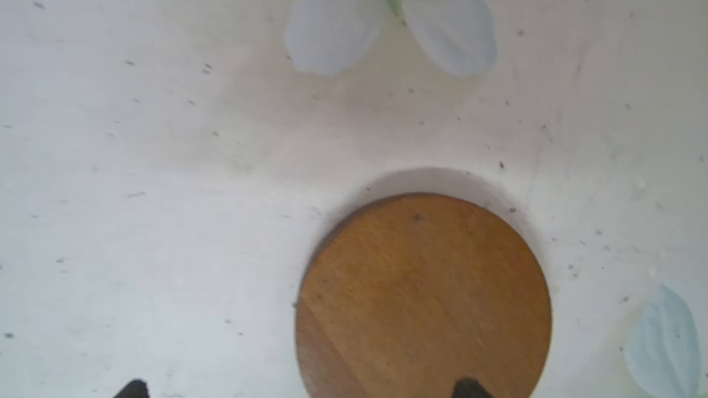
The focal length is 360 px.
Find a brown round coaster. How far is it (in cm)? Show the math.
Location: (420, 309)
Endpoints: (308, 394), (530, 250)
Size in pixels = √((530 − 308)² + (394 − 250)²) = 265 px
Physical size ≈ 10.8 cm
Depth = focal length × physical size / size in pixels = 360 × 10.8 / 265 = 14.7 cm
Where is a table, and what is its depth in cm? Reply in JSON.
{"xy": [127, 130], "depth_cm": 15.0}
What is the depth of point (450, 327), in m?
0.153
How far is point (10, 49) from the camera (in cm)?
14.6
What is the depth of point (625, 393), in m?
0.172
